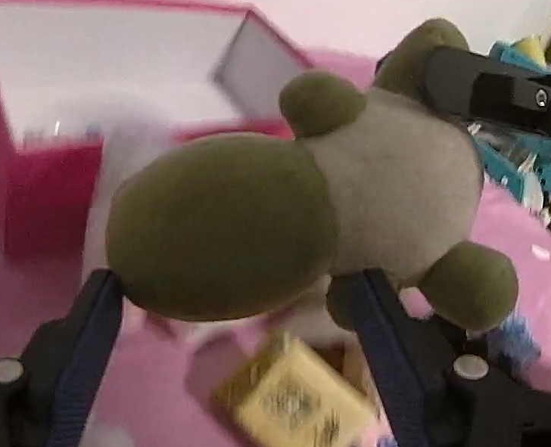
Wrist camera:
(1) From where this photo was taken, how far away is the surface at 60,4 in inches?
Solution: 12.2
(2) Is the surface at 447,254 further back in the scene than the surface at 503,397? Answer yes or no.
Solution: yes
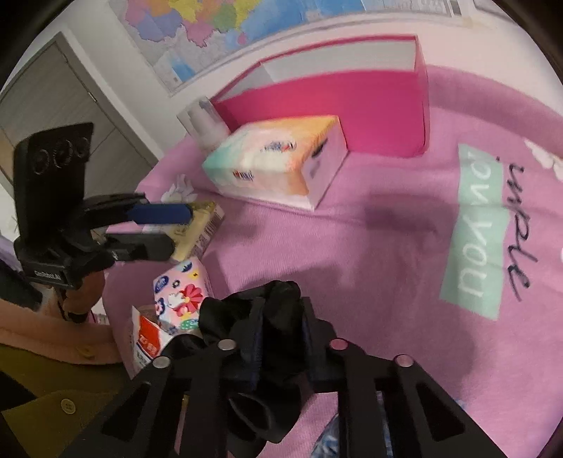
(3) From where this photo was taken, how far away is the surface at 197,209 in inches?
Solution: 8.8
(4) Is the surface at 144,248 further back in the scene than the surface at 238,106? Answer yes or no.
Solution: no
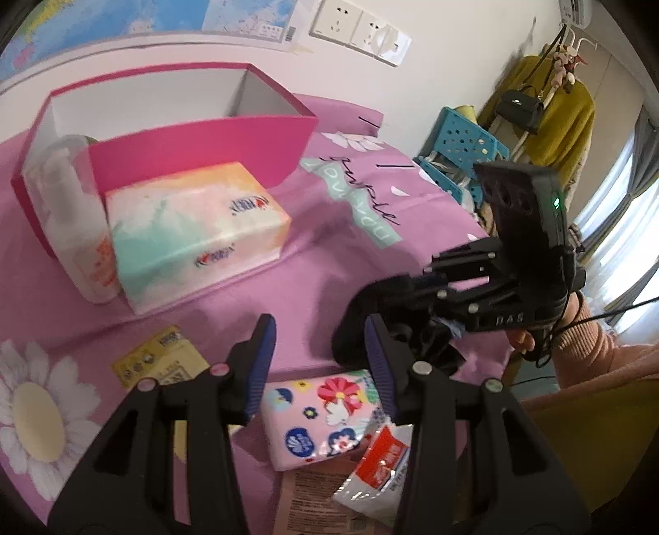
(5) From where this photo was taken, how far away is the surface at 475,238 in inches?
Solution: 15.7
(6) Is the surface at 383,161 further back in the scene than the surface at 447,307? Answer yes or no.
Solution: yes
